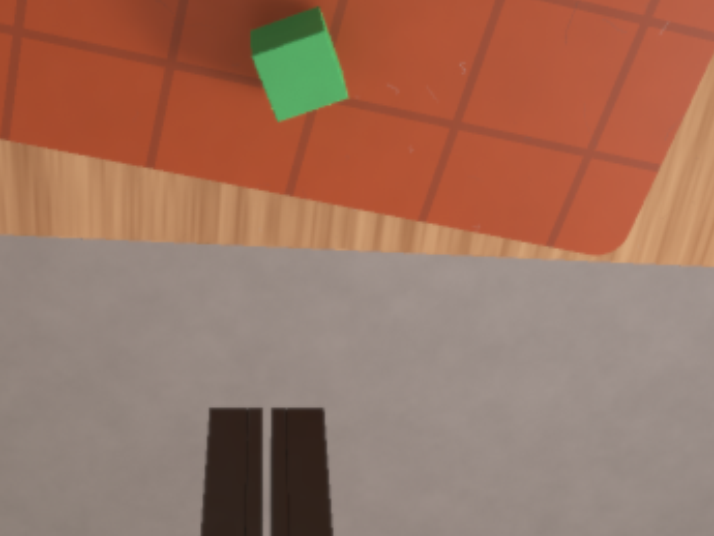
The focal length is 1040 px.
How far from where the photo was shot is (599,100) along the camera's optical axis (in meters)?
0.414

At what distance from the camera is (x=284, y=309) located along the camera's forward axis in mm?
1459

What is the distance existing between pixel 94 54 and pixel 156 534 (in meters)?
1.401

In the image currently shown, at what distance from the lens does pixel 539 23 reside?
39.4 centimetres

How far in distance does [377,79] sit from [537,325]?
1.157 metres

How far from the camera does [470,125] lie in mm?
414

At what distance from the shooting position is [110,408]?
152.3 cm

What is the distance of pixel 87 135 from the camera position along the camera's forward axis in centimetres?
39.9

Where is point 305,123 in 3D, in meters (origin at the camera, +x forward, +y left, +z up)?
(0.406, 0.020, 0.057)

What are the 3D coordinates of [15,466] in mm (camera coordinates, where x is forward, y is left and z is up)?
(1564, 519, -302)

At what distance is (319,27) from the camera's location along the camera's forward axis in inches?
14.23

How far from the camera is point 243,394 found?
153.2 centimetres
